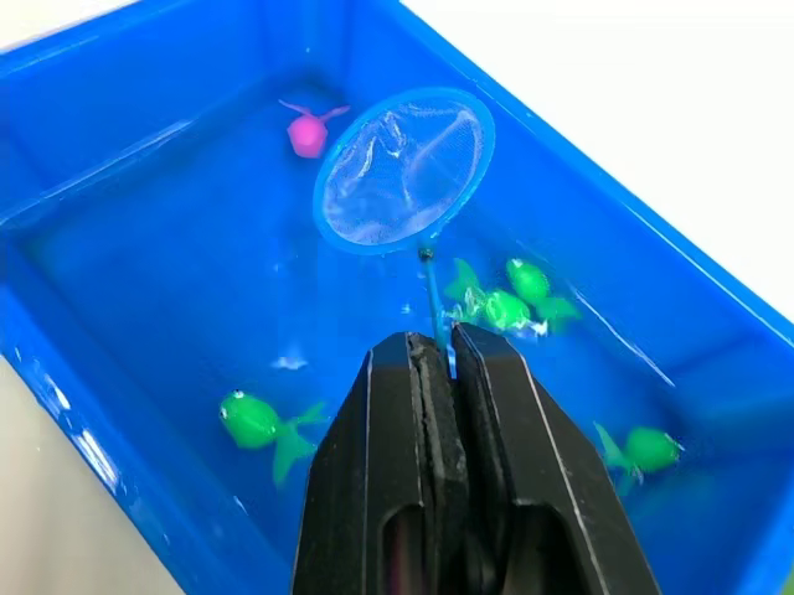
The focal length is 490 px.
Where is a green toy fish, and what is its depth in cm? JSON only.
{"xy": [651, 451], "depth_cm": 19.3}
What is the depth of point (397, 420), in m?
0.06
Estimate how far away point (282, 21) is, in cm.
21.6
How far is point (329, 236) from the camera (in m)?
0.18
